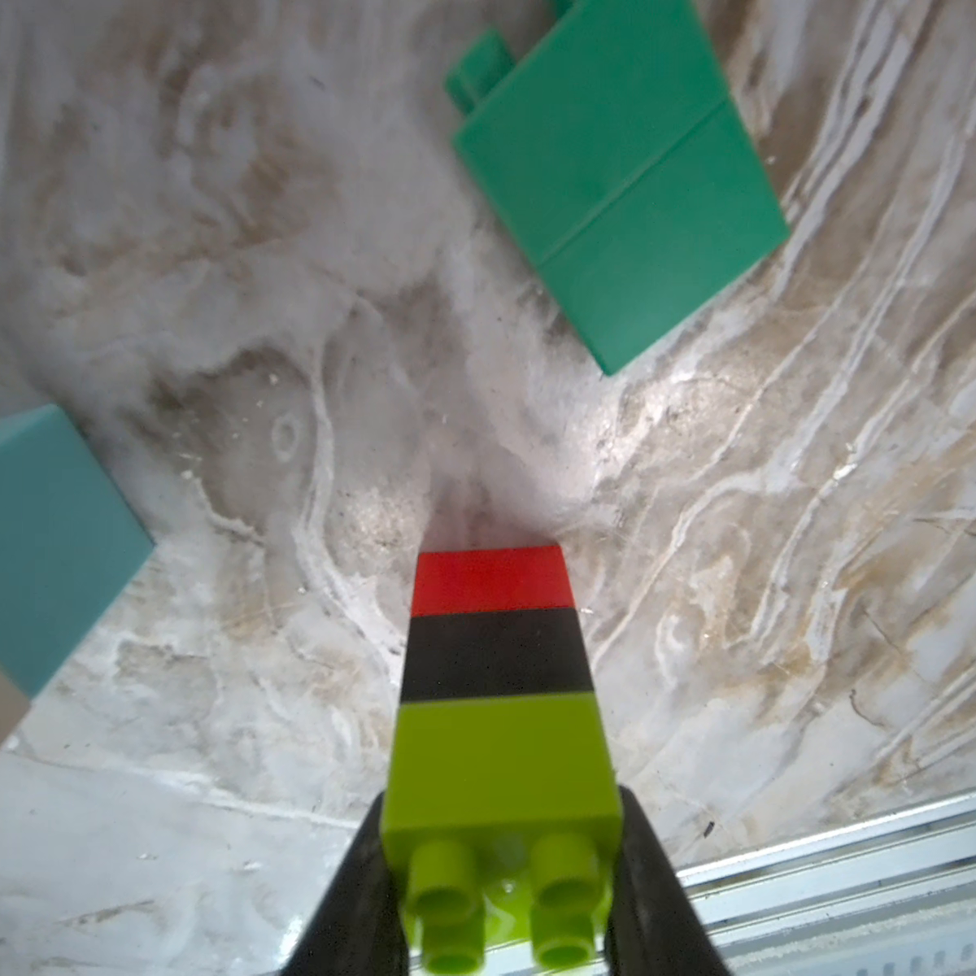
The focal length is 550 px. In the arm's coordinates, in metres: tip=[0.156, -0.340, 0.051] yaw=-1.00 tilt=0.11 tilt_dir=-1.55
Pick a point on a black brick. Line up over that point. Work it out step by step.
Black brick: at (494, 654)
Spot straight below the gripper: (491, 638)
Offset right in the picture ≈ -0.001 m
Offset up in the picture ≈ 0.024 m (as if seen from straight overhead; perspective puts the point's pixel below the landing spot)
Picture right, in the arm's axes = (cos(yaw), sin(yaw)) = (cos(-1.00), sin(-1.00)) = (0.540, -0.841)
Picture up, in the arm's axes = (-sin(yaw), cos(yaw)) = (0.841, 0.540)
Move = offset right × picture right + offset up × picture up = -0.001 × (0.540, -0.841) + 0.024 × (0.841, 0.540) = (0.020, 0.014) m
Target = tip + move = (0.156, -0.340) + (0.020, 0.014) = (0.176, -0.326) m
Length of the move = √(0.020² + 0.014²) = 0.024 m
Lined up to begin with (within 0.02 m)? 0.024 ≥ 0.02, so no
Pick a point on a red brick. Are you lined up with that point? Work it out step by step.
Red brick: at (490, 578)
Spot straight below the gripper: (491, 638)
Offset right in the picture ≈ -0.001 m
Offset up in the picture ≈ 0.024 m
Picture right, in the arm's axes = (cos(yaw), sin(yaw)) = (cos(-1.00), sin(-1.00)) = (0.540, -0.841)
Picture up, in the arm's axes = (-sin(yaw), cos(yaw)) = (0.841, 0.540)
Move = offset right × picture right + offset up × picture up = -0.001 × (0.540, -0.841) + 0.024 × (0.841, 0.540) = (0.020, 0.014) m
Target = tip + move = (0.156, -0.340) + (0.020, 0.014) = (0.176, -0.326) m
Length of the move = √(0.020² + 0.014²) = 0.024 m
Lined up (within 0.02 m)? 0.024 ≥ 0.02, so no
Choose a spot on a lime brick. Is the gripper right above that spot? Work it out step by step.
Lime brick: at (500, 760)
Spot straight below the gripper: (491, 638)
Offset right in the picture ≈ -0.002 m
Offset up in the picture ≈ 0.024 m (as if seen from straight overhead; perspective puts the point's pixel below the landing spot)
Picture right, in the arm's axes = (cos(yaw), sin(yaw)) = (cos(-1.00), sin(-1.00)) = (0.540, -0.841)
Picture up, in the arm's axes = (-sin(yaw), cos(yaw)) = (0.841, 0.540)
Move = offset right × picture right + offset up × picture up = -0.002 × (0.540, -0.841) + 0.024 × (0.841, 0.540) = (0.019, 0.015) m
Target = tip + move = (0.156, -0.340) + (0.019, 0.015) = (0.175, -0.325) m
Length of the move = √(0.019² + 0.015²) = 0.024 m
Lined up (within 0.02 m)? 0.024 ≥ 0.02, so no
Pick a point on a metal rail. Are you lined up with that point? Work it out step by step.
Metal rail: at (920, 854)
Spot straight below the gripper: (491, 638)
Offset right in the picture ≈ 0.148 m
Offset up in the picture ≈ -0.103 m
Picture right, in the arm's axes = (cos(yaw), sin(yaw)) = (cos(-1.00), sin(-1.00)) = (0.540, -0.841)
Picture up, in the arm's axes = (-sin(yaw), cos(yaw)) = (0.841, 0.540)
Move = offset right × picture right + offset up × picture up = 0.148 × (0.540, -0.841) + (-0.103) × (0.841, 0.540) = (-0.007, -0.180) m
Target = tip + move = (0.156, -0.340) + (-0.007, -0.180) = (0.149, -0.520) m
Length of the move = √((-0.007)² + (-0.180)²) = 0.180 m
Lined up (within 0.02 m)? 0.180 ≥ 0.02, so no
